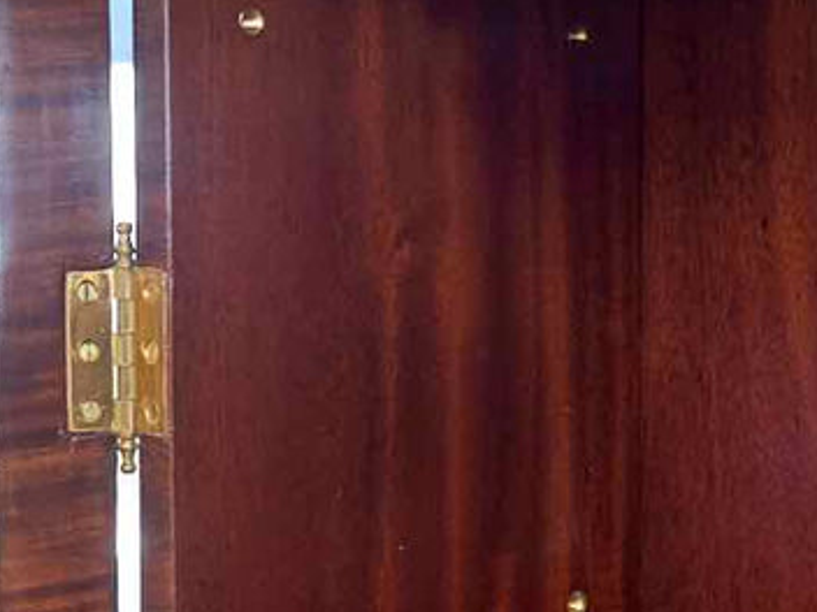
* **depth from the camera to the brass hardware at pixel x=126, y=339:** 1.28 metres.
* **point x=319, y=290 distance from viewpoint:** 1.32 metres.
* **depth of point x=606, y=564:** 1.44 metres.
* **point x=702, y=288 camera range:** 1.44 metres.
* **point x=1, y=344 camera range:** 1.27 metres.
